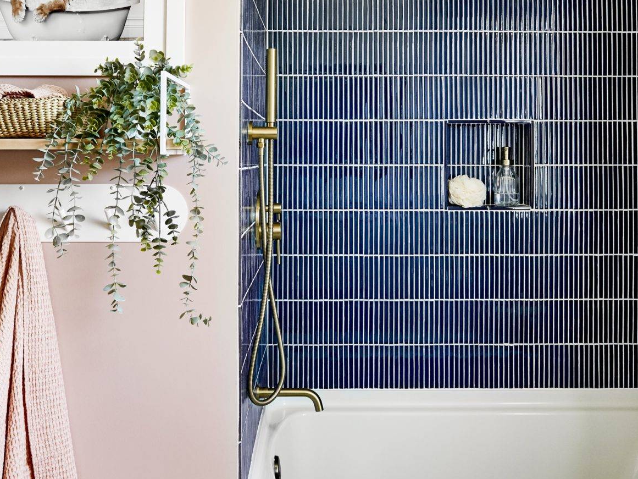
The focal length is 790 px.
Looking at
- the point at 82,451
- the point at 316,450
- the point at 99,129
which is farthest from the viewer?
the point at 316,450

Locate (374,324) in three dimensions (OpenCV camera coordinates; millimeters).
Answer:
(177, 263, 2521)

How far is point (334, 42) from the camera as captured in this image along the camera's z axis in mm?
2422

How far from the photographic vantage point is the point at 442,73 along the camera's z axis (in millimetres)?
2414

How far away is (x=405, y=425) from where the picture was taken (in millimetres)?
2425

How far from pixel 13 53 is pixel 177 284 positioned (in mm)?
556

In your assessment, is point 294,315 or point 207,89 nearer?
point 207,89

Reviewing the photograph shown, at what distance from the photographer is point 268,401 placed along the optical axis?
1.81 meters

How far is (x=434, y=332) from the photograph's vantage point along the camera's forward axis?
2.51m

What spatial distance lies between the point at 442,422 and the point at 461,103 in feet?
3.20

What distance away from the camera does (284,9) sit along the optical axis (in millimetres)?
2421

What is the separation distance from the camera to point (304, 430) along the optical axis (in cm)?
238

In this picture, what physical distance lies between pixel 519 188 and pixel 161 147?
4.79 feet

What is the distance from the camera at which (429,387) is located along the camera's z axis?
2.53m

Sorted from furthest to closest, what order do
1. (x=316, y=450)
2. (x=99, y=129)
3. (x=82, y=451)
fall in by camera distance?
(x=316, y=450) > (x=82, y=451) > (x=99, y=129)

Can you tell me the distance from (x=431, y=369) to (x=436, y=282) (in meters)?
0.28

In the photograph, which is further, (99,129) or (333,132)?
(333,132)

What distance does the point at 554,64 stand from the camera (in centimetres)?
240

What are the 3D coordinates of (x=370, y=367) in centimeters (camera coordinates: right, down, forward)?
(16, 40, 254)

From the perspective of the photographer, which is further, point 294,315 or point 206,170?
point 294,315

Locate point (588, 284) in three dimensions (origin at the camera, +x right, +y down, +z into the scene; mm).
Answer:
(849, 137, 2475)

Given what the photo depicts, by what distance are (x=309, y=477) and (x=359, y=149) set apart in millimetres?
987

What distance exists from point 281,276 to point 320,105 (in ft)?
1.81
